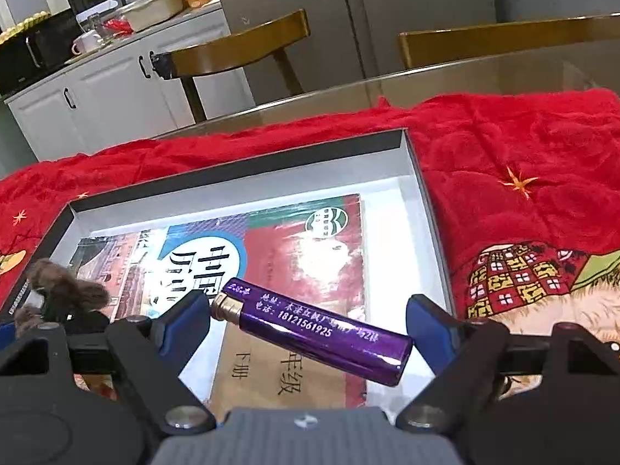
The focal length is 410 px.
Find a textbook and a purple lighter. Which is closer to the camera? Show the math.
Textbook: at (312, 247), depth ≈ 27.2 cm
Purple lighter: at (322, 335), depth ≈ 13.0 cm
Depths: 13.0 < 27.2
Answer: purple lighter
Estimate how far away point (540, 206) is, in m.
0.25
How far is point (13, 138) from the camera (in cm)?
197.5
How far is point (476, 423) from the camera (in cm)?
5.1
